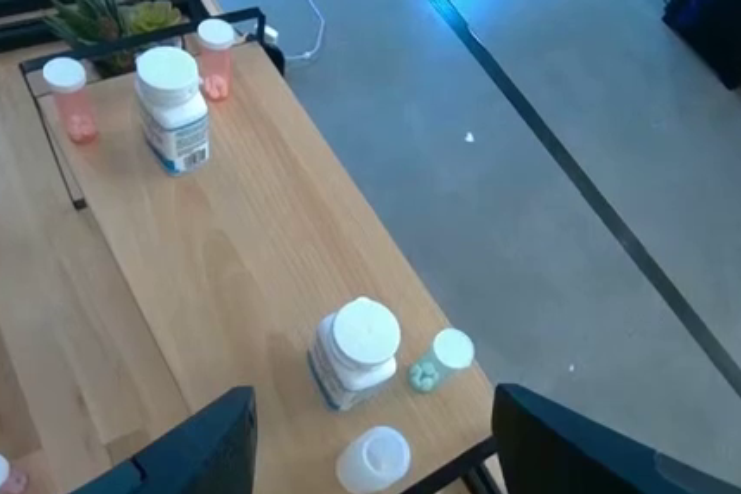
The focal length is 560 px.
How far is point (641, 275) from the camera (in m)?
1.795
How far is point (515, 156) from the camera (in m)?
1.920
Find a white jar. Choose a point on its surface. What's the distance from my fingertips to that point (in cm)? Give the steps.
Where the fingertips would meet: pixel (384, 407), depth: about 10.9 cm
White jar: pixel (168, 78), depth: about 36.6 cm
Forward = object depth - fingertip depth = 36.6 - 10.9 = 25.7 cm
Right of the fingertips: about -11.7 cm
Down from the fingertips: about -17.2 cm
Total distance = sqrt(forward^2 + right^2 + down^2) = sqrt(25.7^2 + (-11.7)^2 + (-17.2)^2) = 33.1 cm
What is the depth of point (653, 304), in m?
1.753
